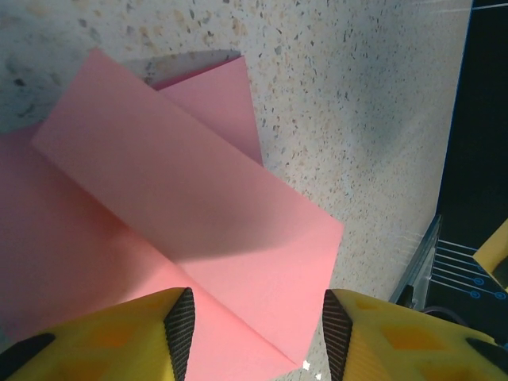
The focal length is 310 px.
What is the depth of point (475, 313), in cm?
66.3
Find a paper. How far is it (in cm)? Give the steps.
Pixel: (233, 236)
Edges: (12, 204), (340, 233)
Apparent span = √((340 − 12)² + (233 − 204)²) = 329 px
Real span ≈ 10.3 cm
Distance from the camera = focal length × real span / apparent span = 310 × 10.3 / 329 = 9.7 cm
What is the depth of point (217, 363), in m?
0.139
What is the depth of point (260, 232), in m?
0.104
